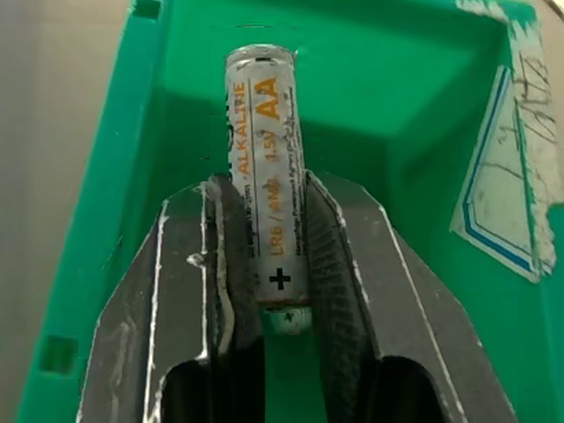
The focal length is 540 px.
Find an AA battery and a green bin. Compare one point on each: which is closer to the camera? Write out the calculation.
AA battery: pixel (260, 159), depth: about 9.4 cm
Green bin: pixel (375, 55), depth: about 17.5 cm
Comparison: 9.4 < 17.5
Answer: AA battery
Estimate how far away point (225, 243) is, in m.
0.072
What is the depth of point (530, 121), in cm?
14.5
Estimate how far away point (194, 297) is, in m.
0.061
